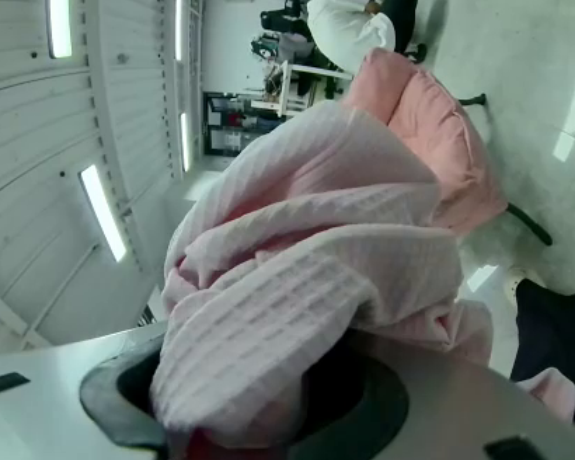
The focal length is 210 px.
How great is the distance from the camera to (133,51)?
1.958 m

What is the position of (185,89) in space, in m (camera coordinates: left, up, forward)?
(2.086, 3.064, 3.663)

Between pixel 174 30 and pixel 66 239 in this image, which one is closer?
pixel 66 239

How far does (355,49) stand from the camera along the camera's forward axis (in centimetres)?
98.0

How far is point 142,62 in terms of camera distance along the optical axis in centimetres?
223.7

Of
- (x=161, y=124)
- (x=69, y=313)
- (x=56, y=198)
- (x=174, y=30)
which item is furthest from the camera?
(x=161, y=124)

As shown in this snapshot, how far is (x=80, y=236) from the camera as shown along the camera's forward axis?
174.2cm

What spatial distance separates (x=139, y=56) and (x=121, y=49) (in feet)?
1.619

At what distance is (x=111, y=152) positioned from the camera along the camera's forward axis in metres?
1.956

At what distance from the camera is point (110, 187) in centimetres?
219.1

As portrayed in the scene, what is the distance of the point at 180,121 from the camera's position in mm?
3368

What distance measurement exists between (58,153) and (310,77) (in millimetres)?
3085

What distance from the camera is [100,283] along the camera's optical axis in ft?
7.129

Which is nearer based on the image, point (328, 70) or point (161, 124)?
point (328, 70)

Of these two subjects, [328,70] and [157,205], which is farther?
[157,205]

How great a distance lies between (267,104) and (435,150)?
2.110 m

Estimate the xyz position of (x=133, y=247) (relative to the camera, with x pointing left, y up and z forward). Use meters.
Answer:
(2.576, -0.332, 3.005)

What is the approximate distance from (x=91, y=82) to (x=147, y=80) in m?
1.442

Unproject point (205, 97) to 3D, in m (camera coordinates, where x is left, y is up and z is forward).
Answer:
(1.801, 3.089, 4.127)

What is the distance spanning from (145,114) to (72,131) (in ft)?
5.419

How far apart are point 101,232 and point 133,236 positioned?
49.64 inches

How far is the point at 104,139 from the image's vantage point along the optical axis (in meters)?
1.837

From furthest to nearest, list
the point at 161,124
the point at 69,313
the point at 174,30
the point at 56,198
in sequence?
the point at 161,124 > the point at 174,30 > the point at 69,313 > the point at 56,198
